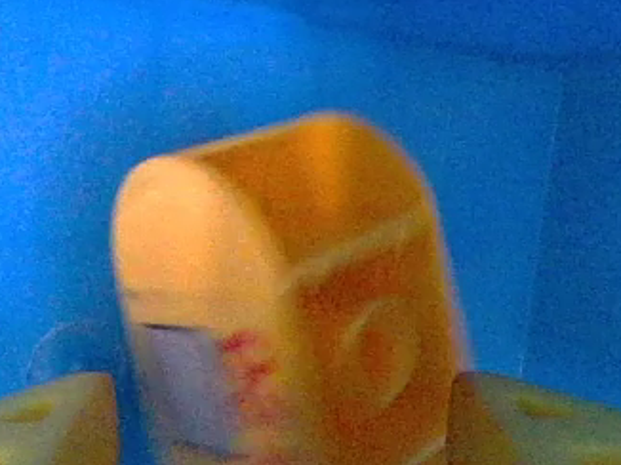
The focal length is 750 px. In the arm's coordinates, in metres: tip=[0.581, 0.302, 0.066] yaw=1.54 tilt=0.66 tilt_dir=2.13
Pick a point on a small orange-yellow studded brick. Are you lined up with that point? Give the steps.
Small orange-yellow studded brick: pixel (307, 298)
Where the gripper would land if lowered vertically: (282, 410)
Error right in the image: about 0.001 m
Error up in the image: about 0.015 m
Image right, in the arm's axes = (cos(yaw), sin(yaw)) = (cos(1.54), sin(1.54)) = (0.031, 1.000)
Image up, in the arm's axes = (-sin(yaw), cos(yaw)) = (-1.000, 0.031)
Move = error right * image right + error up * image up = 0.001 * (0.031, 1.000) + 0.015 * (-1.000, 0.031) = (-0.015, 0.001) m
New position = tip + move = (0.581, 0.302) + (-0.015, 0.001) = (0.566, 0.303) m
Distance to move = sqrt((-0.015)^2 + 0.001^2) = 0.015 m
Lined up (within 0.02 m)? 0.015 < 0.02, so yes
